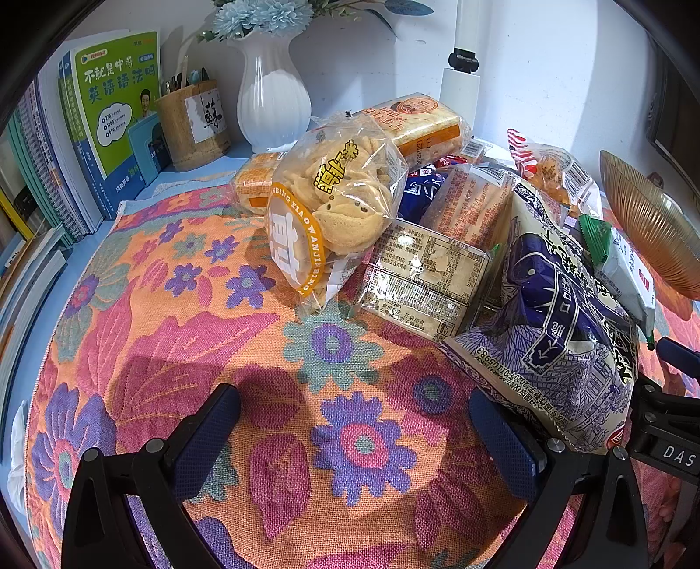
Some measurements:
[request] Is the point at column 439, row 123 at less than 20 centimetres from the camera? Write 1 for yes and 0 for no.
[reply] 1
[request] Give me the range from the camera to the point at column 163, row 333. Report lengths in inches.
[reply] 5
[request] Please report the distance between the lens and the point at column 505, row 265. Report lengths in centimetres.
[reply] 9
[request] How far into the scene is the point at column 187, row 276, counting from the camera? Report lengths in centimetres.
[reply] 15
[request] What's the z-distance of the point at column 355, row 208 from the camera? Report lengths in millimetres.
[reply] 92
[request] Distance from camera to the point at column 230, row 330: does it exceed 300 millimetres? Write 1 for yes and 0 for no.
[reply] 0
